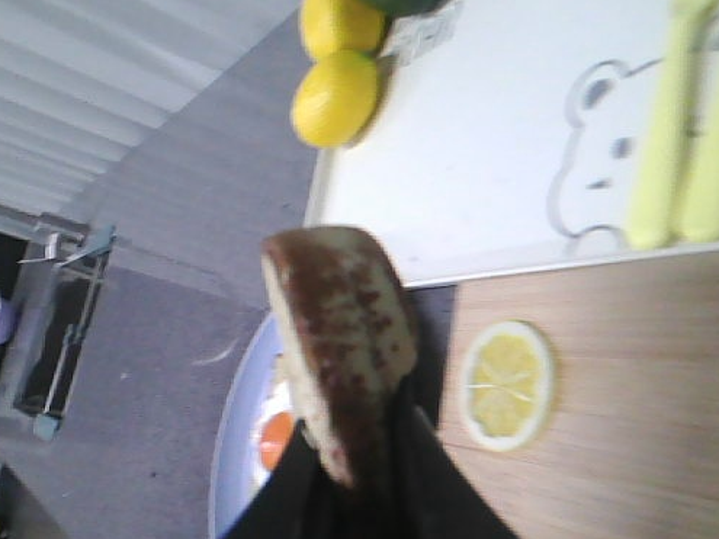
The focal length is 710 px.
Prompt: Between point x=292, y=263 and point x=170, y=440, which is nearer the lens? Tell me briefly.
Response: Point x=292, y=263, it seems.

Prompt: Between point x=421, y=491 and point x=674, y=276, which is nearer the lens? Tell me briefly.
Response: Point x=421, y=491, it seems.

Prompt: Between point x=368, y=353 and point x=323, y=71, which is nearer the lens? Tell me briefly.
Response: Point x=368, y=353, it seems.

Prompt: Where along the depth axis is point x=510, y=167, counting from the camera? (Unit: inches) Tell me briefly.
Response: 15.5 inches, roughly.

